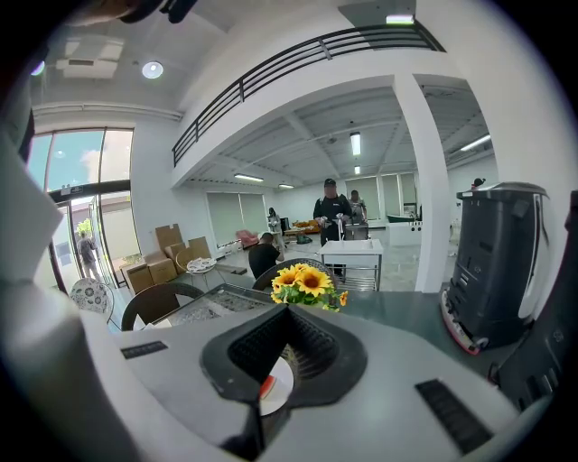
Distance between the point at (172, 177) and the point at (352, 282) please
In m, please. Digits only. 4.7
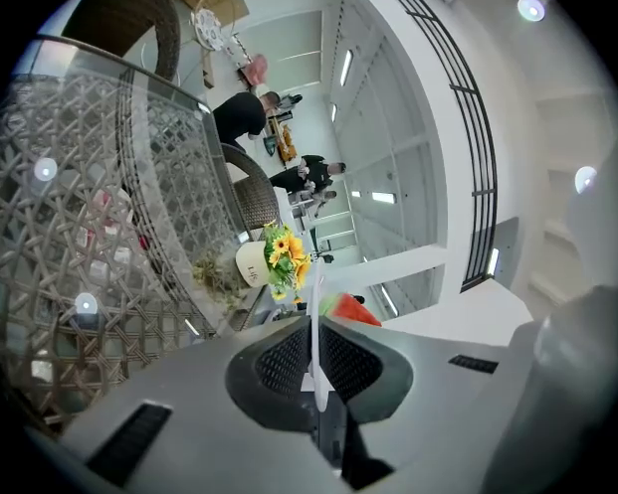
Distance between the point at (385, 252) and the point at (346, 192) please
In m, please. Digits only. 2.8
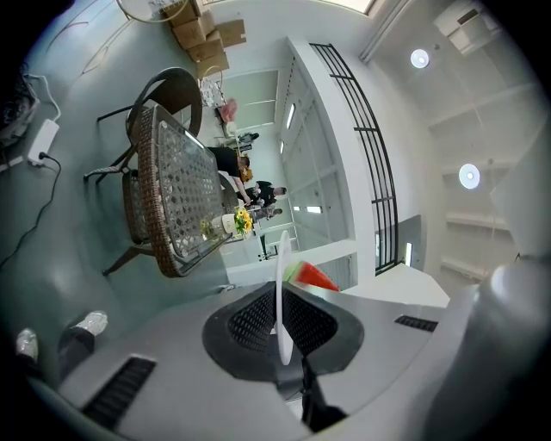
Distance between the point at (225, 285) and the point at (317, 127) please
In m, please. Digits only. 3.7
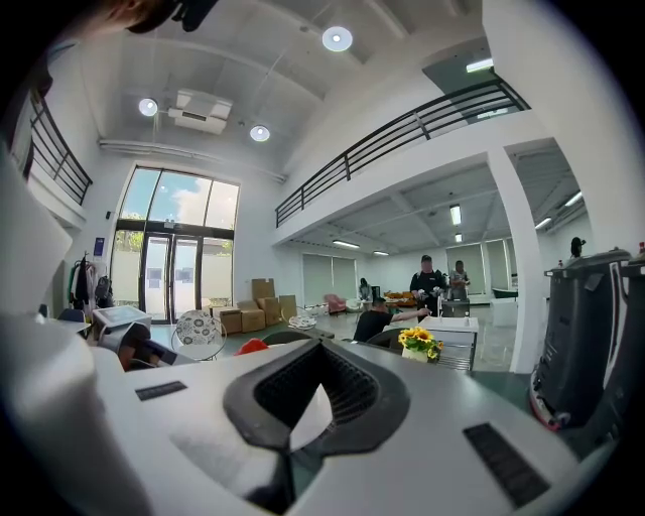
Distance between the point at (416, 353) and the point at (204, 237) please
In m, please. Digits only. 4.7
